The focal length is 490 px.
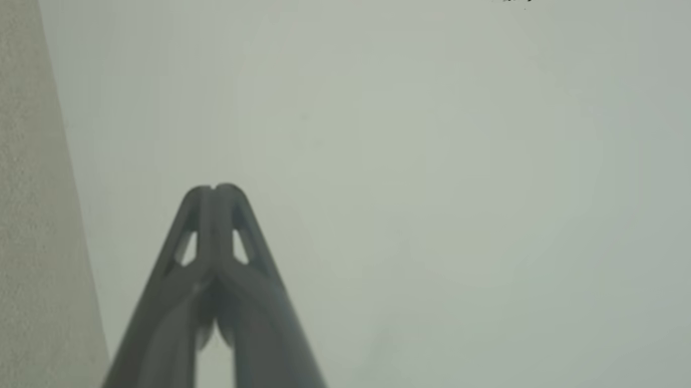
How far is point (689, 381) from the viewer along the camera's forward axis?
1231mm

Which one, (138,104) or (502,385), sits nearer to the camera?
(138,104)

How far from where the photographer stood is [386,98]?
69.5 cm

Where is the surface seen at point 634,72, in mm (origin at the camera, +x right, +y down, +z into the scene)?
(383, -166, 744)

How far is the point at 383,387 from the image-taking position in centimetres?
113.4

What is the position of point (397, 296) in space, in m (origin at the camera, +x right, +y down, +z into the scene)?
(0.090, 0.185, 0.956)

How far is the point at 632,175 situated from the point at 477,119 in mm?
286

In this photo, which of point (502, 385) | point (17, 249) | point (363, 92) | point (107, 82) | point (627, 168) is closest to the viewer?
point (17, 249)

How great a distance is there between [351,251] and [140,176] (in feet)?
1.23

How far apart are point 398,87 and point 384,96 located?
2.1 centimetres

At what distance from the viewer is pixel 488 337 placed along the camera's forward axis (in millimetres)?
1066

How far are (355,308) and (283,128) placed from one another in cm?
41.8

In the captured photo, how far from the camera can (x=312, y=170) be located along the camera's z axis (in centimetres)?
74.5

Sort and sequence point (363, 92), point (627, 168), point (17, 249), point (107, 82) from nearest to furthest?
point (17, 249) → point (107, 82) → point (363, 92) → point (627, 168)

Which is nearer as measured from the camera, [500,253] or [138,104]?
[138,104]

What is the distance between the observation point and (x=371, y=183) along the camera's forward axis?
783mm

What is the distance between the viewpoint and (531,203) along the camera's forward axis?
86.0 centimetres

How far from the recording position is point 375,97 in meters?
0.69

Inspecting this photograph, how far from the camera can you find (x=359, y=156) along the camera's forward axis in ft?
2.45

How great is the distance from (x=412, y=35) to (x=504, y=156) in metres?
0.25

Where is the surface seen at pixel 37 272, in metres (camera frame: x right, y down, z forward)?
(-0.213, 0.056, 0.311)

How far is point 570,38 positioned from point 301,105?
0.35 meters
